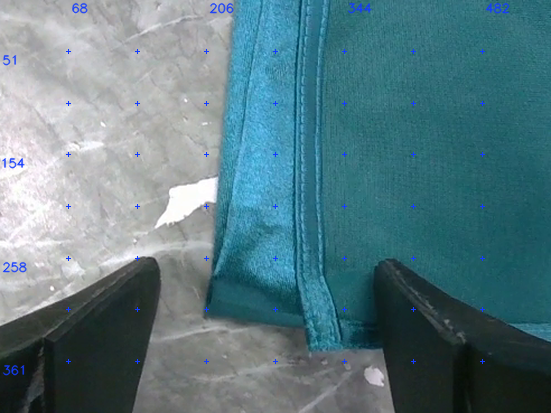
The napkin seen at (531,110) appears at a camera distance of 16.1 centimetres.
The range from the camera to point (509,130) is 16.0 centimetres.
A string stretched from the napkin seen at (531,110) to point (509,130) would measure 1.0 centimetres.
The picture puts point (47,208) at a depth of 15.0 centimetres.
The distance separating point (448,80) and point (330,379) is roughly 10.7 centimetres.
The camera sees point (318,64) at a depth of 14.9 centimetres.
